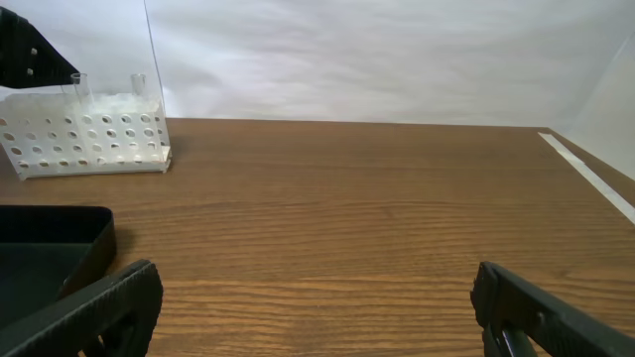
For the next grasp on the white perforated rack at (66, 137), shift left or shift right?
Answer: Relative to my fingers, the white perforated rack at (66, 137) is on my left.
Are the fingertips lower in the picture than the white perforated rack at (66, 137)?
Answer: Yes.
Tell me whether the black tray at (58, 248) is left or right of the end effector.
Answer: From the hand's current position, the black tray at (58, 248) is to the left.
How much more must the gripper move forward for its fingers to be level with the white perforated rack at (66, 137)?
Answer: The approach-axis offset between the TCP and the white perforated rack at (66, 137) is 27.6 cm.
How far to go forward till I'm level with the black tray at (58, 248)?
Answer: Along where the gripper points, the separation between its tips and the black tray at (58, 248) is 14.5 cm.
